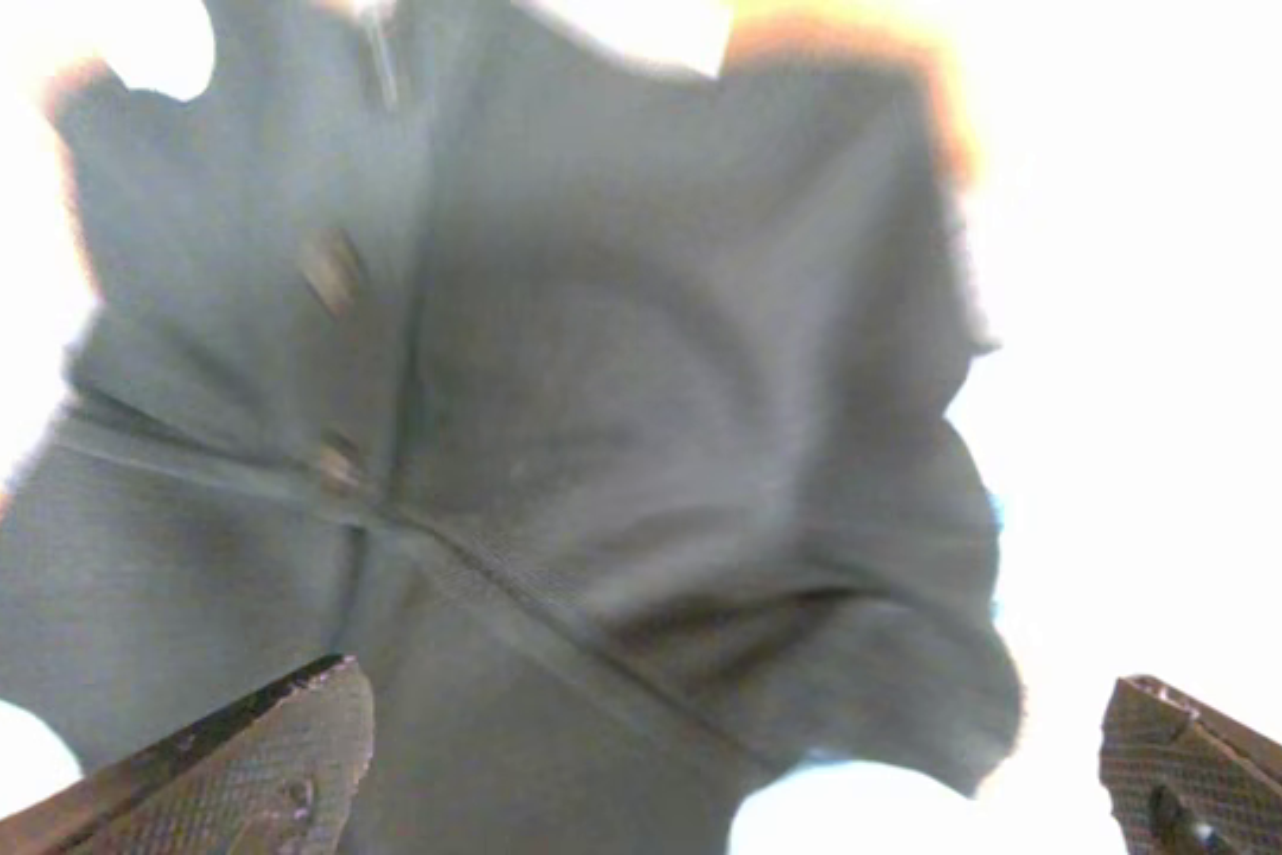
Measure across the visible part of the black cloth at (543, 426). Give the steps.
Actual size ≈ 19.8 cm
Edge pixels: (60, 426), (948, 426)
Size in pixels = 948 − 60 = 888 px
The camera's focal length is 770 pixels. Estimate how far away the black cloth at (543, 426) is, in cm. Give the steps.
Distance from the camera = focal length × actual size / size in pixels = 770 × 19.8 / 888 = 17.2 cm
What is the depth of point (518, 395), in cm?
17.2
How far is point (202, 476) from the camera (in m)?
0.169
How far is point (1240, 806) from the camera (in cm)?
7.0
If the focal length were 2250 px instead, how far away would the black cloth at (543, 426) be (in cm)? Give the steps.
Distance from the camera = focal length × actual size / size in pixels = 2250 × 19.8 / 888 = 50.2 cm
